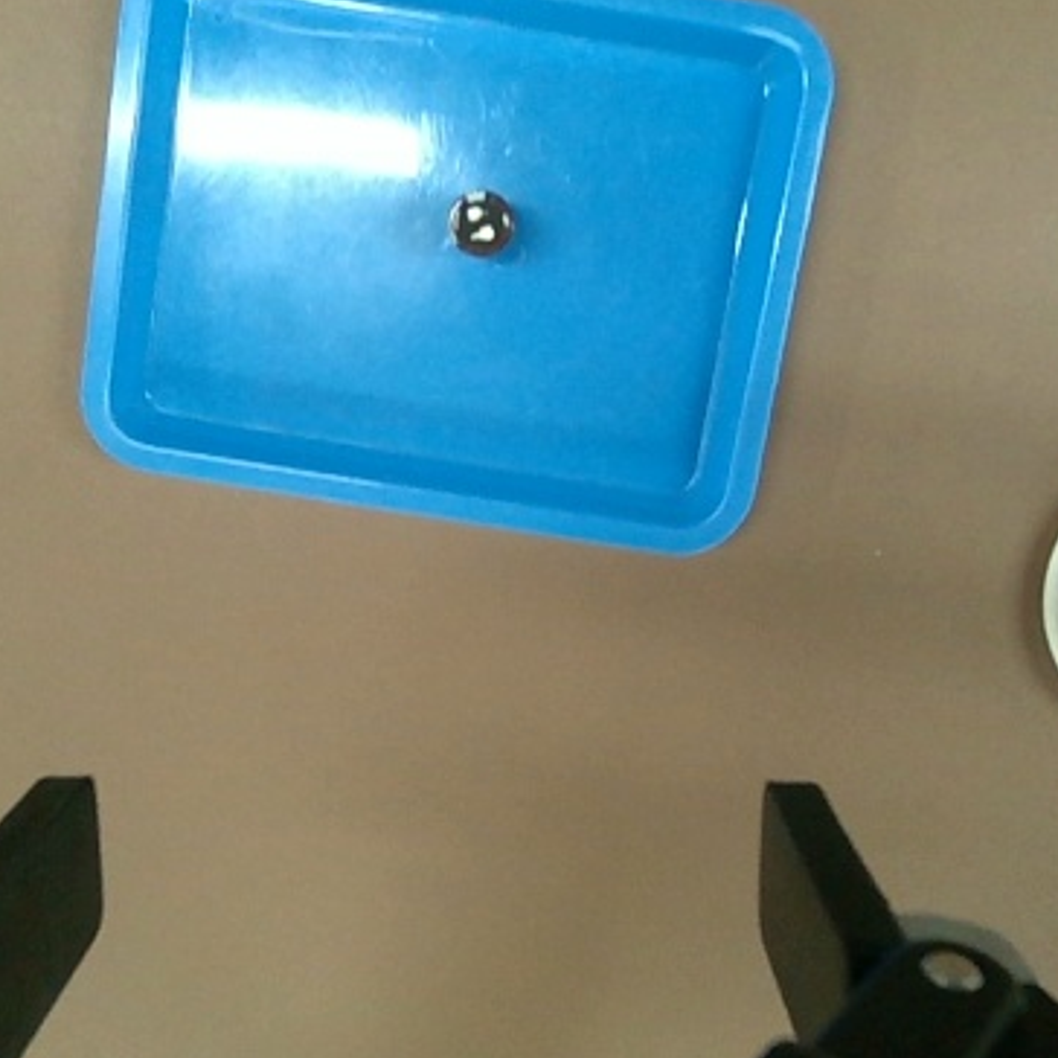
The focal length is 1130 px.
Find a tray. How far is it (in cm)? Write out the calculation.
Position in the image: (289, 321)
Edges: (102, 179), (793, 290)
Apparent size = √((793 − 102)² + (290 − 179)²) = 700 px
True size ≈ 33.5 cm
Distance from the camera = focal length × true size ÷ apparent size = 1130 × 33.5 ÷ 700 = 54.1 cm
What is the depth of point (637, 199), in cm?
55.9
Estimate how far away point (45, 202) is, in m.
0.56
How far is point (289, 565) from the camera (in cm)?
58.9
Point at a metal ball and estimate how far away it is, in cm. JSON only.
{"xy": [483, 225], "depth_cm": 51.4}
